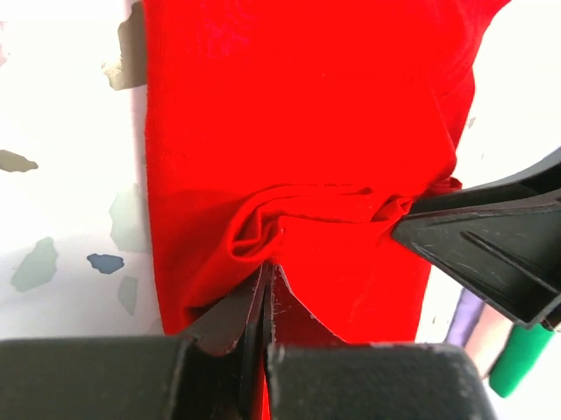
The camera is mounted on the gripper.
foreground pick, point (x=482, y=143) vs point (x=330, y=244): point (x=330, y=244)
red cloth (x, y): (x=263, y=230)
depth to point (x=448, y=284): 380mm
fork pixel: no fork in view
